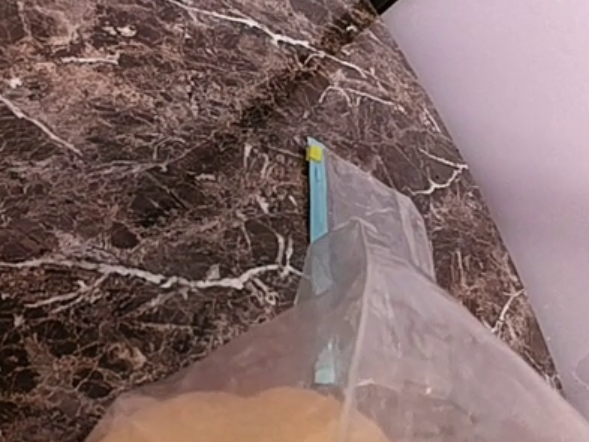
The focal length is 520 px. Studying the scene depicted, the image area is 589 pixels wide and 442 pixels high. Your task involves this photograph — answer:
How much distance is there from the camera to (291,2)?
0.546 meters

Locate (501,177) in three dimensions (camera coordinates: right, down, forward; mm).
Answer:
(295, -65, 695)

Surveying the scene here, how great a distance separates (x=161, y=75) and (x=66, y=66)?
2.86 inches

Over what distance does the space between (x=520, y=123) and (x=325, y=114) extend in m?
0.352

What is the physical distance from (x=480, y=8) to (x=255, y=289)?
599 millimetres

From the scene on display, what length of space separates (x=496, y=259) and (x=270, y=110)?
33.9 cm

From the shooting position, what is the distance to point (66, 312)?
0.753ft

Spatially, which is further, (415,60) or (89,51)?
(415,60)

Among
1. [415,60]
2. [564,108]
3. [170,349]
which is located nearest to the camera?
[170,349]

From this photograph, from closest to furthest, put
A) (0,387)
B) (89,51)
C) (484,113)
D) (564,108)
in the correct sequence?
(0,387), (89,51), (564,108), (484,113)

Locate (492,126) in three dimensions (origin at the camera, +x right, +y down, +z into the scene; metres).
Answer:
(0.284, -0.138, 0.697)

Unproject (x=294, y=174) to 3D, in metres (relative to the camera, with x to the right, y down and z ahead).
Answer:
(0.000, -0.036, 0.395)

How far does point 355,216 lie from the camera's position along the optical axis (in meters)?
0.417

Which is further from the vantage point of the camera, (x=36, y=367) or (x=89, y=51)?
(x=89, y=51)

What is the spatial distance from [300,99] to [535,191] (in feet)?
1.290

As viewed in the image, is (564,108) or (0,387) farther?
(564,108)

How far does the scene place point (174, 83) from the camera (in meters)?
0.356

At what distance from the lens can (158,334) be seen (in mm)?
257

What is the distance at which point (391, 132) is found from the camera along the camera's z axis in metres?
0.545

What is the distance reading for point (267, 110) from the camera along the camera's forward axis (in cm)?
41.3

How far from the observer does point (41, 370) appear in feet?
0.680

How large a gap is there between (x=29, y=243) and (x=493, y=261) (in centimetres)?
50.3

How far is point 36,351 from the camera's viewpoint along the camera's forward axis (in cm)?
21.1
